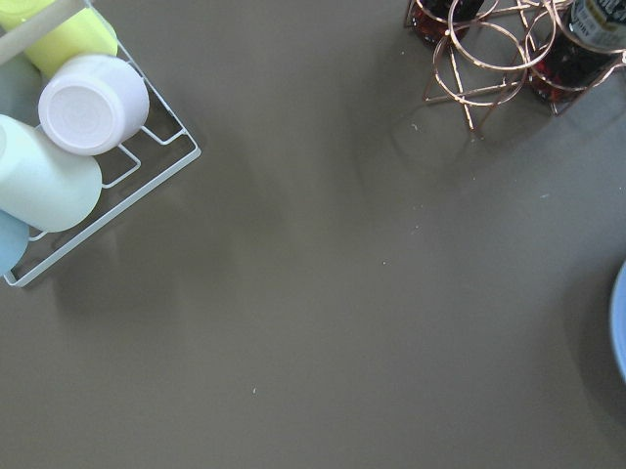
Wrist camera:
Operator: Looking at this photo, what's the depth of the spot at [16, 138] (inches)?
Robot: Approximately 12.2 in
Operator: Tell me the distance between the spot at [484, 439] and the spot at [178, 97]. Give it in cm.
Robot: Approximately 45.5 cm
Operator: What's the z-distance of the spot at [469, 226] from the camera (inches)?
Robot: Approximately 17.7 in
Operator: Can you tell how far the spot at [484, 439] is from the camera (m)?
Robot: Approximately 0.409 m
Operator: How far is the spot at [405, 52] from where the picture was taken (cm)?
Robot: Approximately 49.2 cm
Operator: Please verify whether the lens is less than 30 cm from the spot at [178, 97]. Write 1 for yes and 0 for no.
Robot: 0
